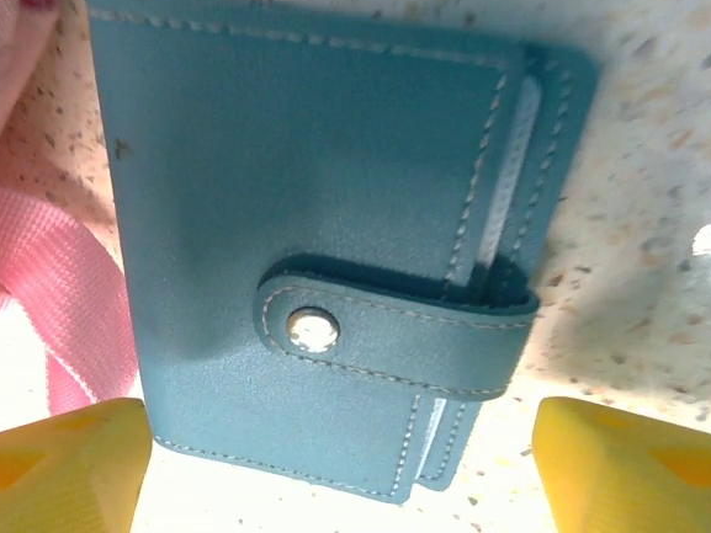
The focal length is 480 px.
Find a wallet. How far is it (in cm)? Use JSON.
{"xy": [307, 188], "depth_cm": 7.9}
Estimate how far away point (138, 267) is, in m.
0.095
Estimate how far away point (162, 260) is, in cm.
9.2
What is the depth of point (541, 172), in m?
0.075
